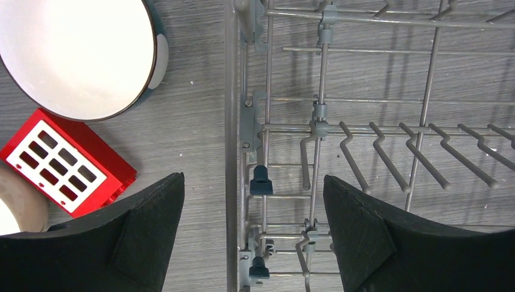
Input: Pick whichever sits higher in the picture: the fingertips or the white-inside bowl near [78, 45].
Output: The white-inside bowl near [78, 45].
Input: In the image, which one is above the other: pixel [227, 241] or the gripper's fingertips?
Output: The gripper's fingertips.
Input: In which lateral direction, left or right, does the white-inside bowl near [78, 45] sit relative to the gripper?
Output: Left.
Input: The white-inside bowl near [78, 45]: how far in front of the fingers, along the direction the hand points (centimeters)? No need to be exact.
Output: Approx. 9 cm.
